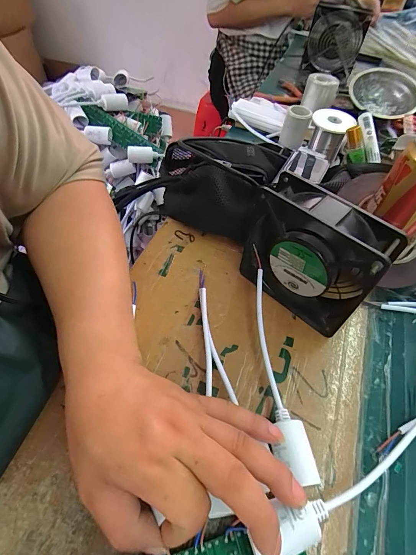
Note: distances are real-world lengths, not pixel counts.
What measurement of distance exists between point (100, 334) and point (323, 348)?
20.9 cm

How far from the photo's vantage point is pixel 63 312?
246 millimetres

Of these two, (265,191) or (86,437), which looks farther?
(265,191)

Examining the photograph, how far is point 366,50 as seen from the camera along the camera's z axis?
33.69 inches

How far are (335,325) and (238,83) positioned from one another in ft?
3.357

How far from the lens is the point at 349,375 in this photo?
0.287m

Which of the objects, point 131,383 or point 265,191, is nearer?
point 131,383

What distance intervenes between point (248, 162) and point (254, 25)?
2.992 feet

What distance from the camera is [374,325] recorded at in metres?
0.328

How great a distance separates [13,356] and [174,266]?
17.9 cm

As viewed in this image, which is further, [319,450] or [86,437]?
[319,450]

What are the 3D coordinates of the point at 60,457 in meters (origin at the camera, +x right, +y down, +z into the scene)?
(-0.114, 0.139, 0.236)

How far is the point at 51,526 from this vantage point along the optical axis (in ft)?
0.694

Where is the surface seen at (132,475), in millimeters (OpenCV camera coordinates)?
(-42, 109, 169)

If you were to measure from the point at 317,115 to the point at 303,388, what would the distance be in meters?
0.407

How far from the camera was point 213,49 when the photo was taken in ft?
3.701

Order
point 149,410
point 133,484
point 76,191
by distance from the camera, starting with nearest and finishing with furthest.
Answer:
1. point 133,484
2. point 149,410
3. point 76,191

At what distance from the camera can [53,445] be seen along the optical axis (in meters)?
0.240

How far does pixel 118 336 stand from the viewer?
9.43 inches

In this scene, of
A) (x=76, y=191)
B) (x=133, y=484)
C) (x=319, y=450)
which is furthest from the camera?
(x=76, y=191)

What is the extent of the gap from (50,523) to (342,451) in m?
0.224

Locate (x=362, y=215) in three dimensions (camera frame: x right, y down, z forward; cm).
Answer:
(12.5, -5.0, 24.7)

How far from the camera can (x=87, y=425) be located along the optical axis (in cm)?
18.9
